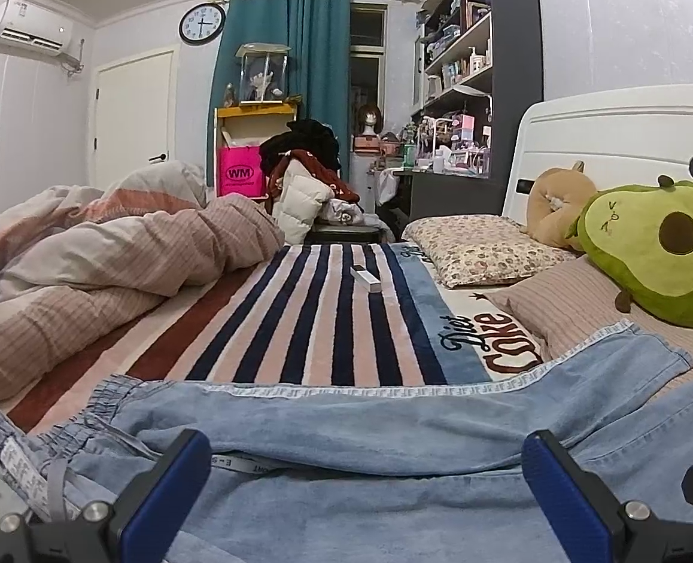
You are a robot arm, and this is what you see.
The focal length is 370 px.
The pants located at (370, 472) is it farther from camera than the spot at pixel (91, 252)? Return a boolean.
False
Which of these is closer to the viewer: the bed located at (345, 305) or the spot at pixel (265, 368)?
The spot at pixel (265, 368)
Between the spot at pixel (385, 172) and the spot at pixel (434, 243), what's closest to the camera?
The spot at pixel (434, 243)
